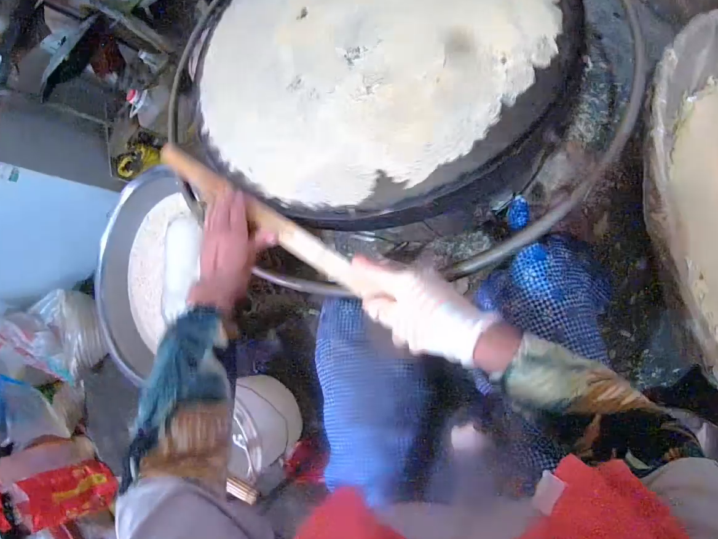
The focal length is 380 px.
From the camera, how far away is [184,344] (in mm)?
358

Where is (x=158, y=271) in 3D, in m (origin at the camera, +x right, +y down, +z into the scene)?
(-0.505, 0.008, 0.856)

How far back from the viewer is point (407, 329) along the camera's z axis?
14.30 inches

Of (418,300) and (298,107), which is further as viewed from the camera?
(298,107)

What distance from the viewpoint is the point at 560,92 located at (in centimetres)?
36.2

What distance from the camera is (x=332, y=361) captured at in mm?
550

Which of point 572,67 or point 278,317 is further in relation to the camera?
point 278,317

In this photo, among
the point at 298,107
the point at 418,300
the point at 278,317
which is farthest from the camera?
the point at 278,317

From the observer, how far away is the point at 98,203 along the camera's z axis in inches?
45.19

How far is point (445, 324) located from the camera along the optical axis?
33.0cm

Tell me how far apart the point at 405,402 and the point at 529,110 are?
38.6cm

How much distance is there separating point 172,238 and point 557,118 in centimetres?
82.2

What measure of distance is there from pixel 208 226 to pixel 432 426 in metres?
0.37

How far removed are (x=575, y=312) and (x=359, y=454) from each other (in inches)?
13.20

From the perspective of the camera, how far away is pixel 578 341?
1.198ft

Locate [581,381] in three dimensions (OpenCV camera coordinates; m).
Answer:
(0.190, 0.099, 0.277)

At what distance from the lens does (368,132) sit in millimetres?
440

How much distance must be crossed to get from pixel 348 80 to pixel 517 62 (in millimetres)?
218

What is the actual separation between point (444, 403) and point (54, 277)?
1.47 meters

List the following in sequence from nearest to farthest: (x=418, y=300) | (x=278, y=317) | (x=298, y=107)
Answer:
(x=418, y=300) < (x=298, y=107) < (x=278, y=317)

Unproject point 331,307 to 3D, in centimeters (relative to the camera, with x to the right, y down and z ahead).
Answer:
(-4.3, 5.9, 58.2)

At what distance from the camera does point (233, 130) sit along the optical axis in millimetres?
526
